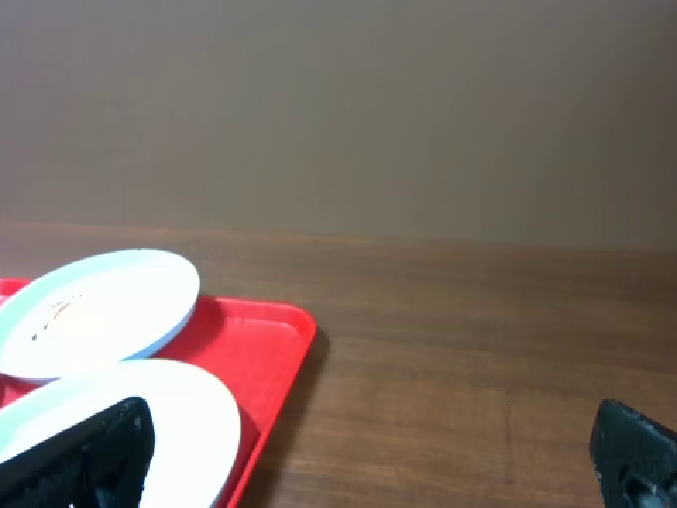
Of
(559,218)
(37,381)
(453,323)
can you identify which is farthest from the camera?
(559,218)

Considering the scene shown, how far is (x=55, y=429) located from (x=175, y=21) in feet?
1.531

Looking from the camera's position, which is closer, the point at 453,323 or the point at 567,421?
the point at 567,421

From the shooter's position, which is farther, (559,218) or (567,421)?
(559,218)

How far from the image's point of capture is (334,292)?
0.506 m

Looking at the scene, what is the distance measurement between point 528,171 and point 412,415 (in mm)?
359

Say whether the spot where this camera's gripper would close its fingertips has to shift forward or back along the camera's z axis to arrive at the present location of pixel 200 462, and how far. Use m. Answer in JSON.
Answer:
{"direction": "forward", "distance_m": 0.207}

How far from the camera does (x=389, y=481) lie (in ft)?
0.954

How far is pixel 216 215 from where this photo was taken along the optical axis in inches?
26.64

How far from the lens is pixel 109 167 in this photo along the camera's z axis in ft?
2.224

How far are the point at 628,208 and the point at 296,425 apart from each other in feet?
1.583

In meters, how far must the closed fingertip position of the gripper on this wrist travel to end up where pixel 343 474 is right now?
0.230

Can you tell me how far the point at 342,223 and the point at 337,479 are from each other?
0.393 m

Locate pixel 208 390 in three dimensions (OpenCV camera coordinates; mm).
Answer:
(-95, 100, 343)

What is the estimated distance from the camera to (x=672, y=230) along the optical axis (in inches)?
21.53

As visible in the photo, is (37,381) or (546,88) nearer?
(37,381)

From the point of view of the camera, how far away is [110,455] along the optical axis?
83 mm

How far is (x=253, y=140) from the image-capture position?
2.014 feet

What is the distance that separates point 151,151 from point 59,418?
407mm

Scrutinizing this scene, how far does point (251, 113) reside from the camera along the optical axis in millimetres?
598

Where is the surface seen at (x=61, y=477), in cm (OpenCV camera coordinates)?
(-4.1, 3.3, 7.1)

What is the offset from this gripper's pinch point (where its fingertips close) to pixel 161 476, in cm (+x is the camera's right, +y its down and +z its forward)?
(-11.9, 10.8, 20.6)

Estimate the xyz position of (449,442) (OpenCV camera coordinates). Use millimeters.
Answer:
(78, 132, 315)

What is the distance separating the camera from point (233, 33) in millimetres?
559

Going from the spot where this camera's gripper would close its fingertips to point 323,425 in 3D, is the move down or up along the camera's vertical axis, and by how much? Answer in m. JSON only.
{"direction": "down", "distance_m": 0.091}

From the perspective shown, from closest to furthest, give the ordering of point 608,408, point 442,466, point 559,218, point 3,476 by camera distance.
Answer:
1. point 3,476
2. point 608,408
3. point 442,466
4. point 559,218

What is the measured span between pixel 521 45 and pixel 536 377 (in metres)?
0.362
